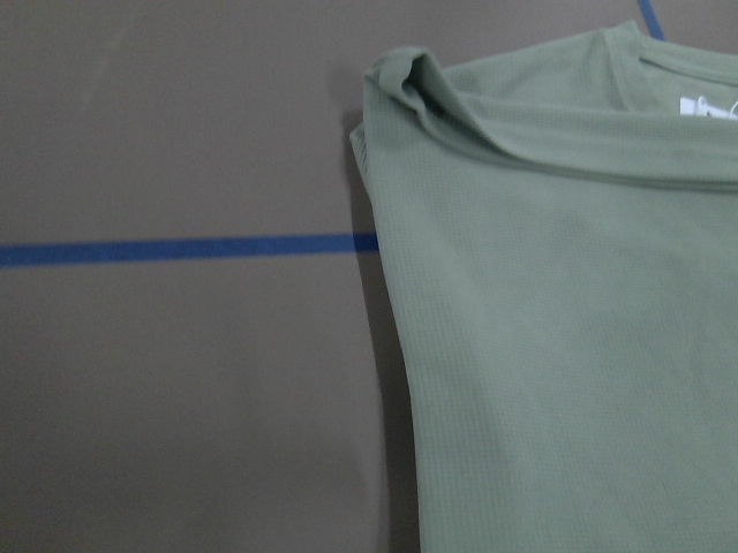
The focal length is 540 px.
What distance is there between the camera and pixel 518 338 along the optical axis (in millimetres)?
240

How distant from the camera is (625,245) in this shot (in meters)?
0.27

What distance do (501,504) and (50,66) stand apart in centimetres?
27.9

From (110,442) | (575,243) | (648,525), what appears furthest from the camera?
(575,243)

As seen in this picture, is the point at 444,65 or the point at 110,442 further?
the point at 444,65

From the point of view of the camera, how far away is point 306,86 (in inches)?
10.75

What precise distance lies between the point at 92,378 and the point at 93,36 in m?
0.17

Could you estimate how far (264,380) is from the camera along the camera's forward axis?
22.0 cm

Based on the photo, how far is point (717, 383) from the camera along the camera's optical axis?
0.837 feet

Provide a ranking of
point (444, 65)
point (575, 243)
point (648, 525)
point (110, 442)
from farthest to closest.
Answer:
point (444, 65) → point (575, 243) → point (648, 525) → point (110, 442)

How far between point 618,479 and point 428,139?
0.18 metres

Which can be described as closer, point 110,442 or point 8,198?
point 110,442

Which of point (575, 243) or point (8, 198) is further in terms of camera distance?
point (575, 243)

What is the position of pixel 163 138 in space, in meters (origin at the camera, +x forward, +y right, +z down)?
(0.249, -0.096, -0.065)

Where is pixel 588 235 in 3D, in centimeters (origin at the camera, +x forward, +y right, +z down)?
(26.7, 10.9, -2.2)

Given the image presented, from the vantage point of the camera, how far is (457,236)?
25.1cm

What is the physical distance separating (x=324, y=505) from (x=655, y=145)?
25.8 centimetres

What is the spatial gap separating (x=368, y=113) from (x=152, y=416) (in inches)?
6.65

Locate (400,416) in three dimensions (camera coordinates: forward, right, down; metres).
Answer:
(0.224, 0.013, 0.057)

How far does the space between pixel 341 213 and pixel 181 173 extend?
0.247 ft

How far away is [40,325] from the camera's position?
0.693 ft

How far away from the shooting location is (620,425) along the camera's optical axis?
0.779 feet

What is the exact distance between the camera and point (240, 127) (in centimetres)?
25.9
